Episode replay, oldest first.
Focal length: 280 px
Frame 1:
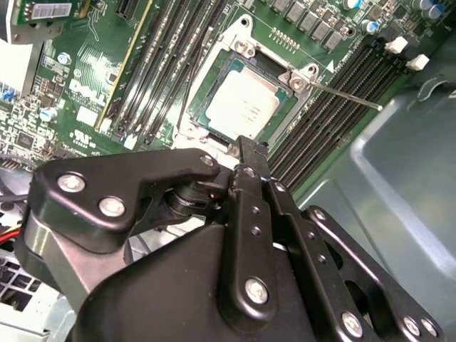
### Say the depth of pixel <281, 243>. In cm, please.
Depth: 10.1 cm.

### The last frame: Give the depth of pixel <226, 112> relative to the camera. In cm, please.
The camera is 20.2 cm from pixel <226, 112>.

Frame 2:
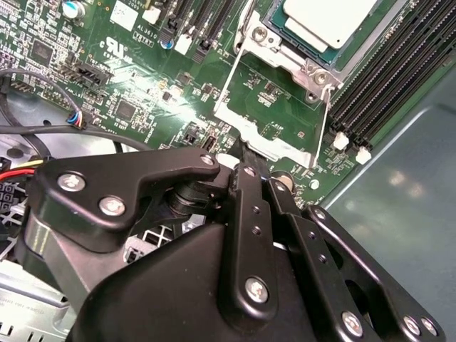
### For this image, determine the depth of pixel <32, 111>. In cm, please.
The camera is 20.4 cm from pixel <32, 111>.

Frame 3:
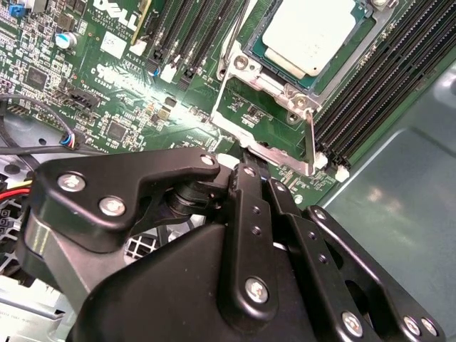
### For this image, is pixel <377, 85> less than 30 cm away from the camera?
yes

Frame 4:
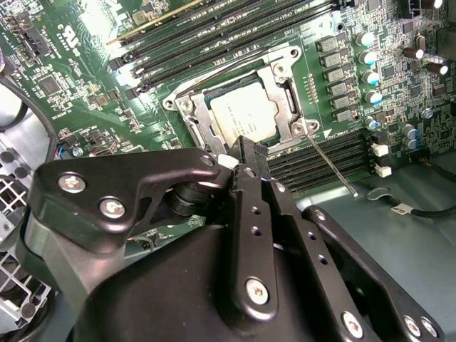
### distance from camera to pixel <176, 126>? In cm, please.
It's roughly 21.6 cm from the lens.

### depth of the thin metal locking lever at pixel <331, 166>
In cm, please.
Maybe 22.1 cm.

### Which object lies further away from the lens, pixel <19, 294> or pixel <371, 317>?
Pixel <19, 294> lies farther out.

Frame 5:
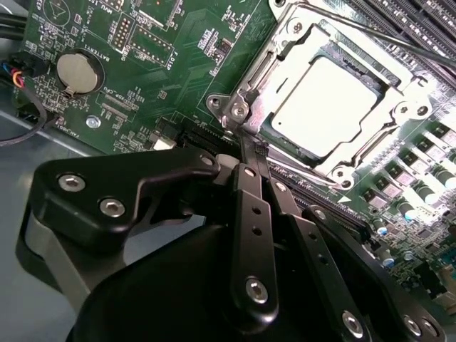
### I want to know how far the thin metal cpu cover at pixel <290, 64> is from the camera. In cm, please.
It's 13.2 cm away.

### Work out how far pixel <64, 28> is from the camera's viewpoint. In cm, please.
It's 13.4 cm away.

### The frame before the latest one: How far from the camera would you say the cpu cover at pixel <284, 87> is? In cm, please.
19.9 cm, roughly.

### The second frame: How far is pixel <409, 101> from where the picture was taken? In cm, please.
Somewhere near 18.4 cm.

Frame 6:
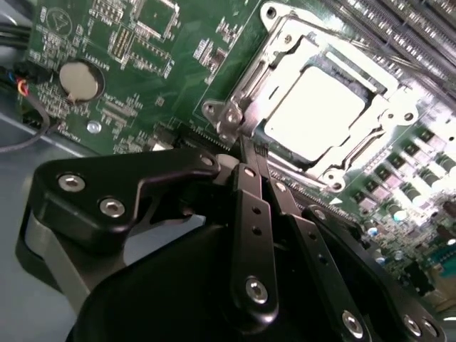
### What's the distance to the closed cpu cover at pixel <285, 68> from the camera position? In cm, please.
Roughly 13.7 cm.

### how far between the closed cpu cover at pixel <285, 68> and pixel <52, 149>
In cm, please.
13.7 cm

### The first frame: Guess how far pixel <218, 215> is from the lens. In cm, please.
About 11.3 cm.

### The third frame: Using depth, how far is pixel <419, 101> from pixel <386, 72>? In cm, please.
Around 3.3 cm, point to point.

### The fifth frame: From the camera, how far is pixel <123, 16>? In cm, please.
13.0 cm or so.

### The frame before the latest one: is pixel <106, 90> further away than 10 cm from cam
yes

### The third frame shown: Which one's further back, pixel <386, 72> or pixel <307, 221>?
Pixel <386, 72> is farther.

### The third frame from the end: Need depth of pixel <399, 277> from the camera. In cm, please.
Around 16.5 cm.

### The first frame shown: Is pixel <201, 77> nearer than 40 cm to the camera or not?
yes

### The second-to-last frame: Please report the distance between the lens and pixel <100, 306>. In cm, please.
It's roughly 5.4 cm from the lens.

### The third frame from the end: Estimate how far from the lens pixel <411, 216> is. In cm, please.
That's 19.7 cm.

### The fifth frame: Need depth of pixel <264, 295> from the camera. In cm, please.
Looks like 6.3 cm.

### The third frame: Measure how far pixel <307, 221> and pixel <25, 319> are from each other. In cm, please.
Looks like 18.8 cm.

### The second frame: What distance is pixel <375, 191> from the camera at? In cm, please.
Pixel <375, 191> sits about 18.7 cm away.

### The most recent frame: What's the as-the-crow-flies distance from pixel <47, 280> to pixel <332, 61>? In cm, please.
Close to 14.5 cm.

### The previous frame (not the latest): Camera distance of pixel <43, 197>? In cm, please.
Its depth is about 6.6 cm.

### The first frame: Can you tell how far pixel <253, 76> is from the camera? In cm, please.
That's 19.1 cm.

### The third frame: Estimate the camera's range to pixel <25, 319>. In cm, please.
17.6 cm, roughly.

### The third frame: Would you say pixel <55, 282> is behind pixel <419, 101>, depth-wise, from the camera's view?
no

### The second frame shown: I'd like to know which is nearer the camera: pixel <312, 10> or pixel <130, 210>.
Pixel <130, 210>.

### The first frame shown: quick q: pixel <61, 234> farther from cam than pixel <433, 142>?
no

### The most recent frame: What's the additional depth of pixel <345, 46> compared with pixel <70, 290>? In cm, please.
Roughly 6.9 cm.

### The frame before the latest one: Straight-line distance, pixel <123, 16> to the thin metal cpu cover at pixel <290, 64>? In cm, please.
Somewhere around 8.1 cm.

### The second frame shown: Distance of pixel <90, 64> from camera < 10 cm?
no

